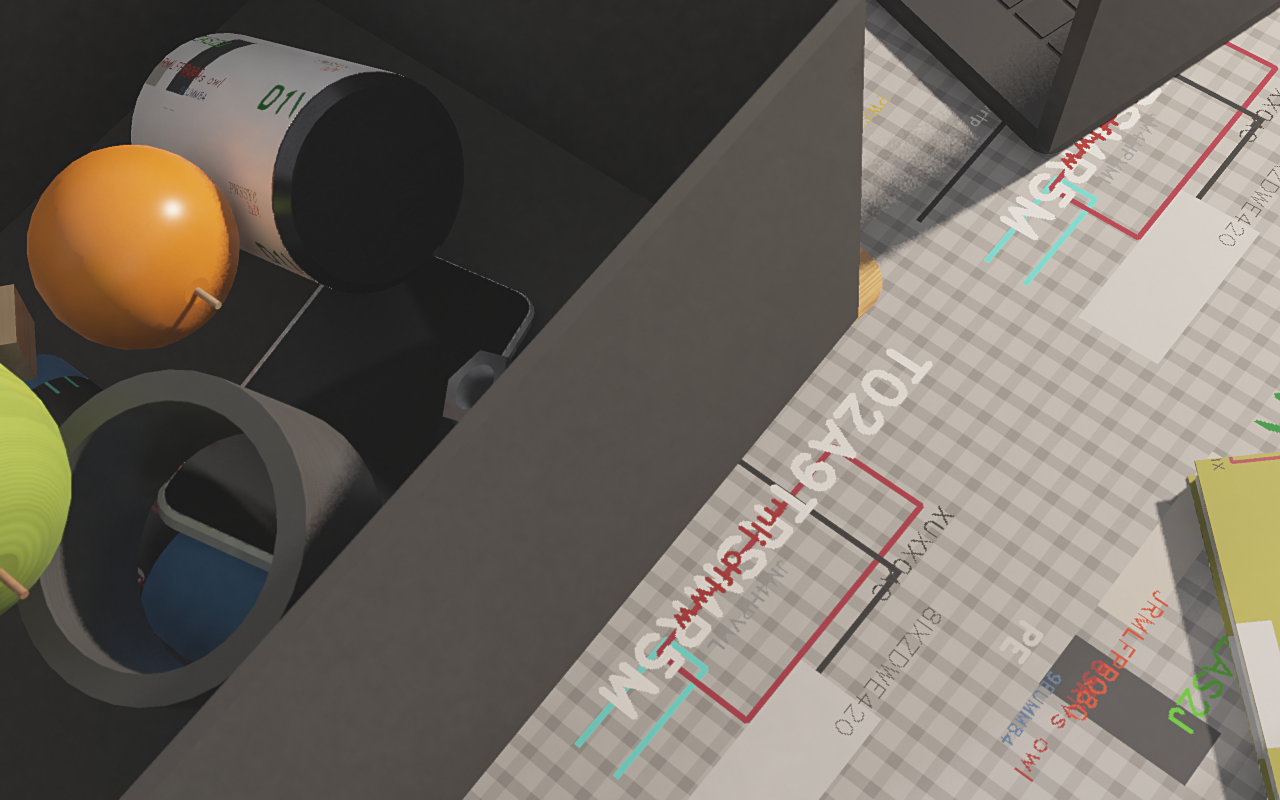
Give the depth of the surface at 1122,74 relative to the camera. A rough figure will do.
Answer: About 583 millimetres
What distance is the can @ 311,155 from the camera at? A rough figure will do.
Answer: About 516 millimetres
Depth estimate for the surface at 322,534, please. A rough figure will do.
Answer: About 445 millimetres
